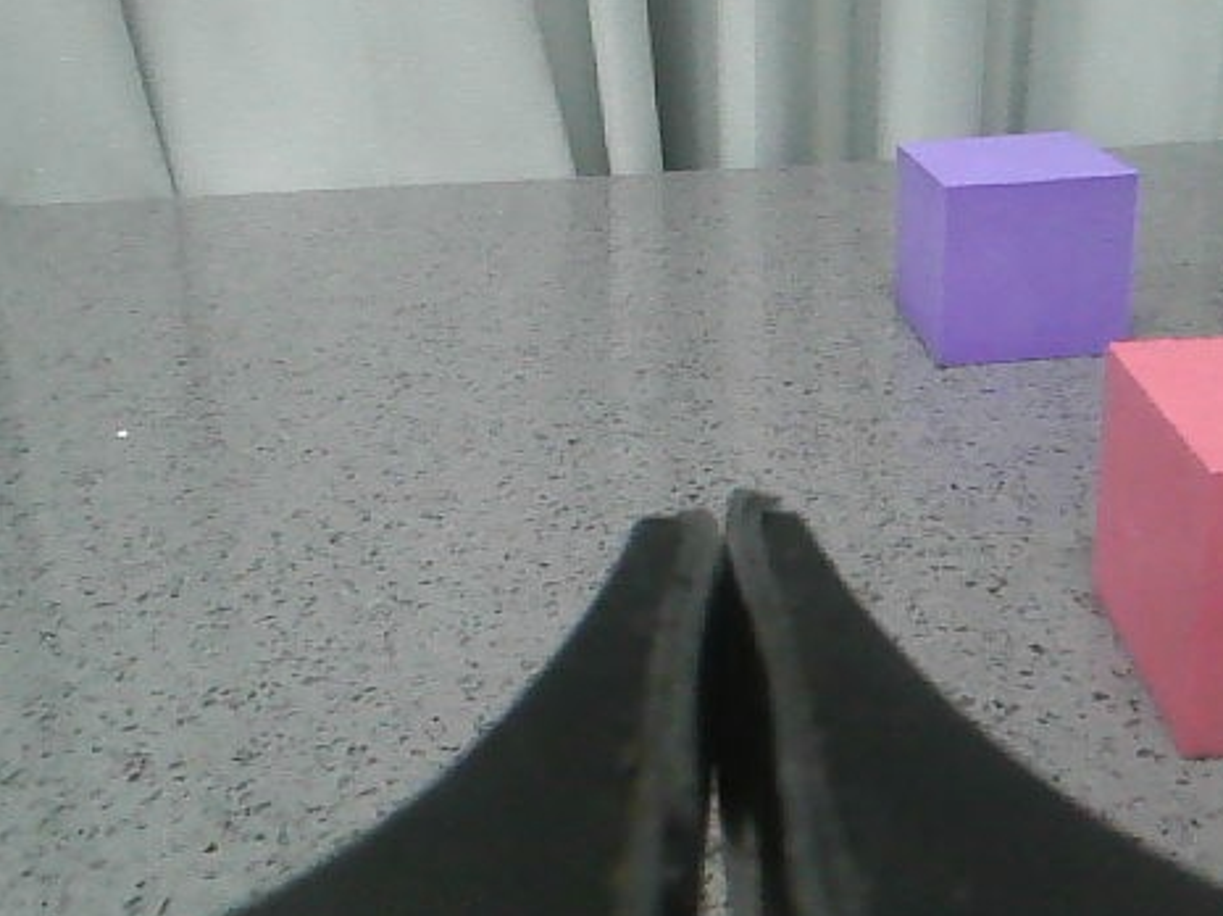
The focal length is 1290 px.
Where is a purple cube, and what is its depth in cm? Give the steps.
Position in the image: (1013, 240)
Edge pixels: (898, 248), (1132, 248)
Apparent size = 1132 - 898 = 234 px
Real size ≈ 7.8 cm
Distance from the camera = focal length * real size / apparent size = 1290 * 7.8 / 234 = 43.0 cm
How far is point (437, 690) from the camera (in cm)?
26.6
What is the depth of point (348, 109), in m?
0.64
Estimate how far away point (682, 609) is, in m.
0.10
